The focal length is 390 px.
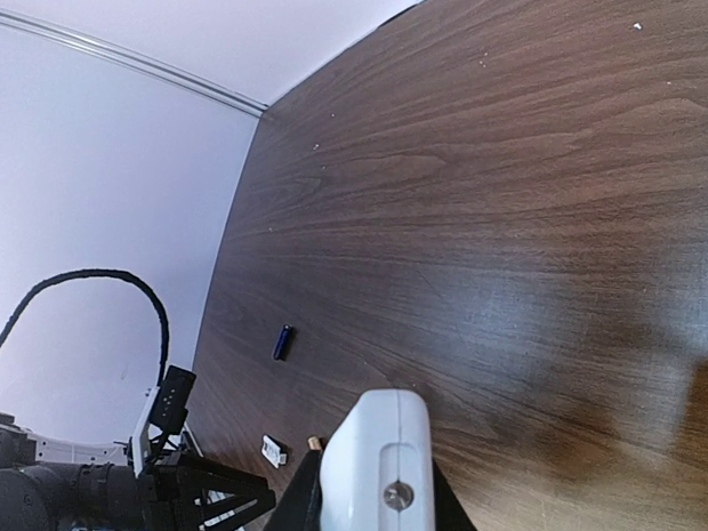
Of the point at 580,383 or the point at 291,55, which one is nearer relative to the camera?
the point at 580,383

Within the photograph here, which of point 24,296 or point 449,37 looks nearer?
point 449,37

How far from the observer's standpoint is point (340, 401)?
0.327 metres

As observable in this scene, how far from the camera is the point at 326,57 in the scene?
0.648 m

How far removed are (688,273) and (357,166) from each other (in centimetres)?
33.1

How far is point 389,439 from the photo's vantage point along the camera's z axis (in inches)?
2.55

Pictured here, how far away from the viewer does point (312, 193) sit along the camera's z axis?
0.481 metres

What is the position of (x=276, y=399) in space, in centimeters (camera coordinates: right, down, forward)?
(-8.9, 15.3, 42.1)

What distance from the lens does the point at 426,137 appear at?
1.066 ft

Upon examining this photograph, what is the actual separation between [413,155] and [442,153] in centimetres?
3.6

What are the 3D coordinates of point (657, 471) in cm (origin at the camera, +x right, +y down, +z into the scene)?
(14.0, 9.6, 12.3)

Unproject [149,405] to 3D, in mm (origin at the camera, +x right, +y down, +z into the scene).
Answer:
(-158, 108, 257)

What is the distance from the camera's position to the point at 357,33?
555 mm

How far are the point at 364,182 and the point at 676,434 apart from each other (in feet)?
1.116

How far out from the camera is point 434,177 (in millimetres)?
304

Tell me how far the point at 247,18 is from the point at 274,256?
0.426 metres

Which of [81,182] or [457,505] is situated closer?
[457,505]

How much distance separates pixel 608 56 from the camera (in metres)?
0.189

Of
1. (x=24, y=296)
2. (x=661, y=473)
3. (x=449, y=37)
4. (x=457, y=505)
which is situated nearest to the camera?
(x=457, y=505)

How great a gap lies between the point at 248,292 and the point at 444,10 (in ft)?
1.543

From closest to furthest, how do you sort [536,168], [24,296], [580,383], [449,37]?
1. [580,383]
2. [536,168]
3. [449,37]
4. [24,296]

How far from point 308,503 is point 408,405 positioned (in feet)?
0.093

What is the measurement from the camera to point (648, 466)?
0.127 meters
